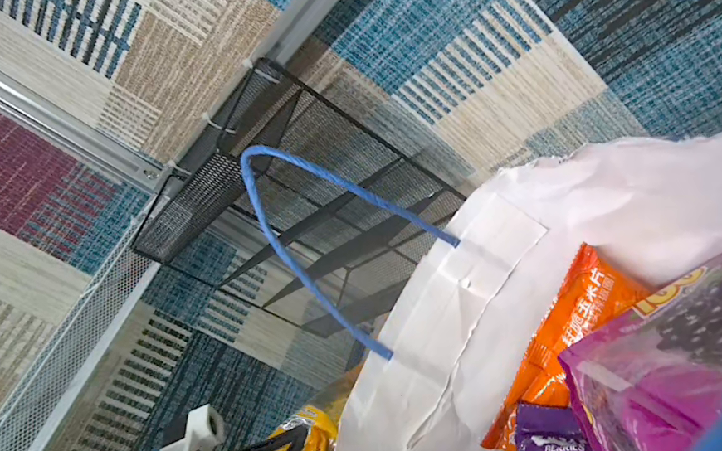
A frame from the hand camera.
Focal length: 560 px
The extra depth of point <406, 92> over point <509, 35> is 112 mm.
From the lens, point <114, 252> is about 909 mm away.
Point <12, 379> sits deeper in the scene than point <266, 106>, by 144 mm.
